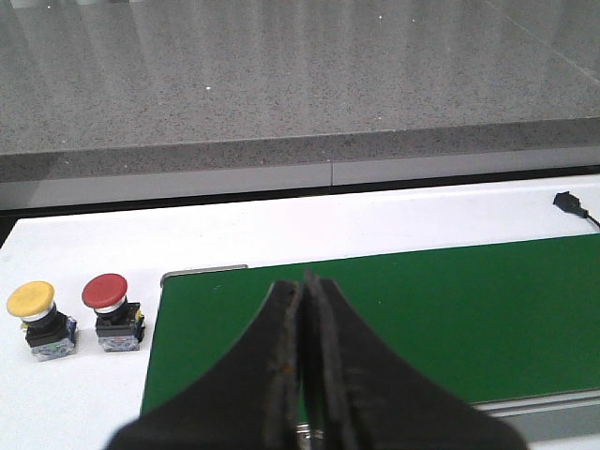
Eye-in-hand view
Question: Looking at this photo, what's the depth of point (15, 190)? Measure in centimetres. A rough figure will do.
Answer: ~59 cm.

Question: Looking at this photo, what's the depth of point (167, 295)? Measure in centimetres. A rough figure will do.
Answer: ~41 cm.

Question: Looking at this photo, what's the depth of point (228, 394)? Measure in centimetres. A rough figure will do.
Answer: ~6 cm.

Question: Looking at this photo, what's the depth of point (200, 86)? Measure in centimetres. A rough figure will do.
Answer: ~68 cm.

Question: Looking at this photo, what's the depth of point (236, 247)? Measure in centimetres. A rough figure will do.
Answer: ~55 cm.

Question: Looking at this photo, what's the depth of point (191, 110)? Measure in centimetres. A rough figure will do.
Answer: ~62 cm.

